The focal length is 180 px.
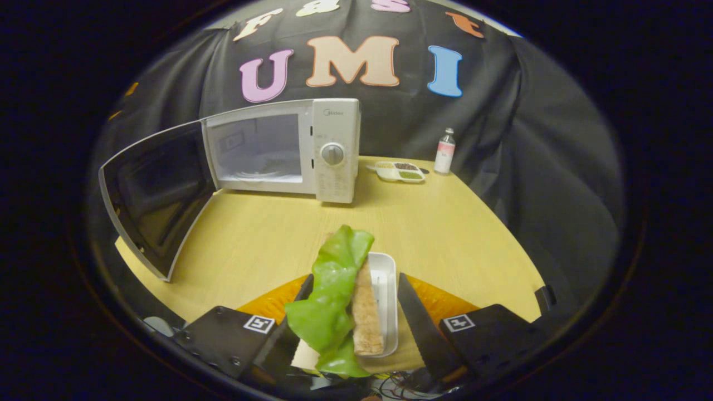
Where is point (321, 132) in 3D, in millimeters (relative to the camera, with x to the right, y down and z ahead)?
(-68, -156, 314)

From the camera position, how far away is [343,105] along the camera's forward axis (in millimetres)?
288

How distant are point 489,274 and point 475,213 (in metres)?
0.238

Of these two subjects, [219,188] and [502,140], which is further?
[502,140]

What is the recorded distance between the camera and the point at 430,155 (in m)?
0.761

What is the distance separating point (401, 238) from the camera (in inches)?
13.23

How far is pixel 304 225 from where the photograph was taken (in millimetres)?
350

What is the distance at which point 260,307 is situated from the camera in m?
0.083

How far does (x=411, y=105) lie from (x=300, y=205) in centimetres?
62.0

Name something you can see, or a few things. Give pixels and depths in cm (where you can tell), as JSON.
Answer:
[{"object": "pale wooden table", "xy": [445, 234], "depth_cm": 35.2}, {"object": "small white rectangular tray", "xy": [387, 295]}, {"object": "pink band", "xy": [445, 149]}]

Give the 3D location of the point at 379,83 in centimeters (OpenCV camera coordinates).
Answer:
(8.6, -54.2, 55.1)

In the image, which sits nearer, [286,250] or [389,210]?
[286,250]

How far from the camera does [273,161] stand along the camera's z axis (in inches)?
16.55

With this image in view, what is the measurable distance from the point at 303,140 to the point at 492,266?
495 millimetres

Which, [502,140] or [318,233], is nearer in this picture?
[318,233]

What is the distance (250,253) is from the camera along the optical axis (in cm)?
26.7

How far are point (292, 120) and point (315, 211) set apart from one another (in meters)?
0.246

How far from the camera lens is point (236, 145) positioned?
36.9cm
